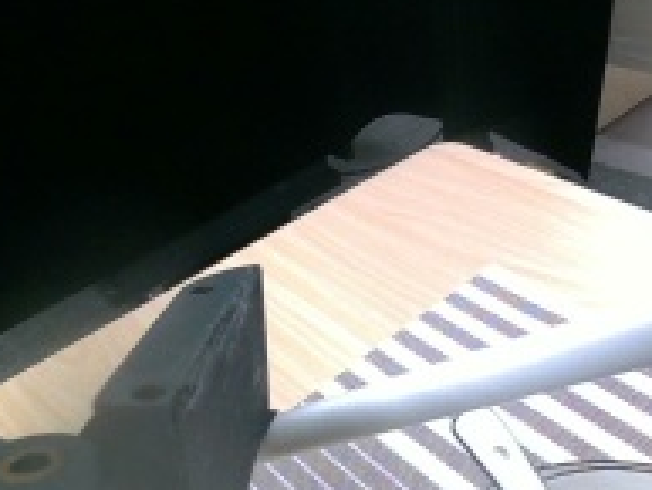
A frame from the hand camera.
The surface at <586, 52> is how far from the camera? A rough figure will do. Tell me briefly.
Roughly 136 cm.
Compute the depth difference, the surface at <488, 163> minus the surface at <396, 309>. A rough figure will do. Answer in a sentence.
It's 13 cm deeper.
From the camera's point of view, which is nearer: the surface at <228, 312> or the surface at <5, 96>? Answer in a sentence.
It looks like the surface at <228, 312> is nearer.
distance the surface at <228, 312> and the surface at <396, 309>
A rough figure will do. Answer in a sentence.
It's about 38 cm.
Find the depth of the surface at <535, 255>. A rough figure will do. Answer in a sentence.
The depth is 48 cm.
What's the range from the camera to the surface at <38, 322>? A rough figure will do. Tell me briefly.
Around 144 cm.
